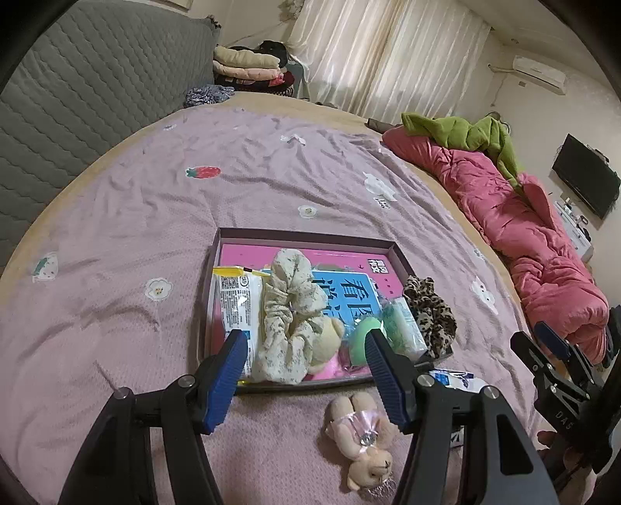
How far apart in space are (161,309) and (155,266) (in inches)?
2.65

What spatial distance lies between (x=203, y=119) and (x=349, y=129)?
2.369ft

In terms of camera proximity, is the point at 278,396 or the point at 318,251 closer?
the point at 278,396

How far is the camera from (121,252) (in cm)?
26.6

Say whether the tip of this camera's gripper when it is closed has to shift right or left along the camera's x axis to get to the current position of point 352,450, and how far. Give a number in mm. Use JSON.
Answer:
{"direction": "right", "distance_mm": 43}

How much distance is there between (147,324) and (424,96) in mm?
3306

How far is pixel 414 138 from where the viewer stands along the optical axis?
0.872 m

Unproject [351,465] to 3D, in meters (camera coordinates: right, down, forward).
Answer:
(0.042, 0.191, 0.175)

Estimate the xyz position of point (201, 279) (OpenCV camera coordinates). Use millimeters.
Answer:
(-141, 10, 292)

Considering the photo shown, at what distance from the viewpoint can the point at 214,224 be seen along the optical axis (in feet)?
1.196

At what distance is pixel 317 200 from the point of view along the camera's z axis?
1.532 feet

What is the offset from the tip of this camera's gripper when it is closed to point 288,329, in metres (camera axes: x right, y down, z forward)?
(-0.017, 0.016, 0.074)

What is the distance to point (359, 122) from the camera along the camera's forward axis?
1.246 meters

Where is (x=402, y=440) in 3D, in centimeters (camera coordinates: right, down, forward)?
(11.0, 19.6, 21.0)

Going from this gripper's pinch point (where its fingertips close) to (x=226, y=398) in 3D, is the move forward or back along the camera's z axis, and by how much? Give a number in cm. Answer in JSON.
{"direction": "back", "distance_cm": 4.9}

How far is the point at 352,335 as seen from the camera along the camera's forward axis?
26.2cm

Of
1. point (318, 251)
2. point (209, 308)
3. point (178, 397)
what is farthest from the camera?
point (318, 251)

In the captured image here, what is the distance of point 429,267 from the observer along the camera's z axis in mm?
428

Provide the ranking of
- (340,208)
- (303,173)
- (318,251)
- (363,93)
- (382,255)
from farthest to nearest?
(363,93)
(303,173)
(340,208)
(382,255)
(318,251)

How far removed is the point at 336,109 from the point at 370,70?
4.244 feet

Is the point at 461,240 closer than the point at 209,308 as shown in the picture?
No

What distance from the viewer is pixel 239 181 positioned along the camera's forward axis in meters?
0.450

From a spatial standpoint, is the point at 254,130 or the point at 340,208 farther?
the point at 254,130

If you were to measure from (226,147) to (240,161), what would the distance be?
9.0cm

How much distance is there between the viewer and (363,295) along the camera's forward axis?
34.3 centimetres

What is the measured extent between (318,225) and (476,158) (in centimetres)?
89.4

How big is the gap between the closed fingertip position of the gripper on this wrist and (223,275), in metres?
0.115
